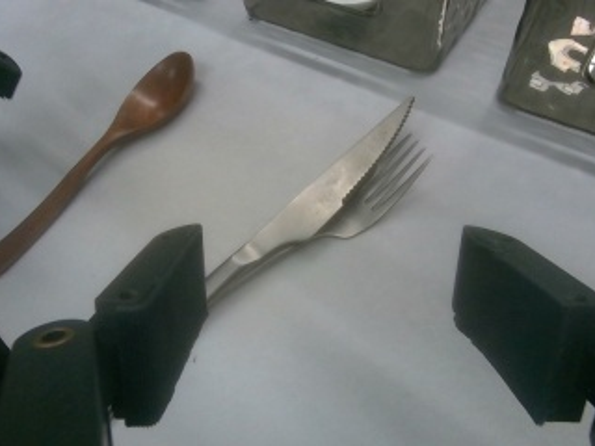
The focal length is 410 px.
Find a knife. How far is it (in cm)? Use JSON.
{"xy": [311, 209], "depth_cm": 20.2}
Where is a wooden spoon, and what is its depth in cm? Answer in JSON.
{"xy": [158, 97], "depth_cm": 25.7}
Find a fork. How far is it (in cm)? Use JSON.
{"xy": [391, 179], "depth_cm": 21.7}
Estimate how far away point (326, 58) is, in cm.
26.8
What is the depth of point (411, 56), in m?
0.238
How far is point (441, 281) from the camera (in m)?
0.188
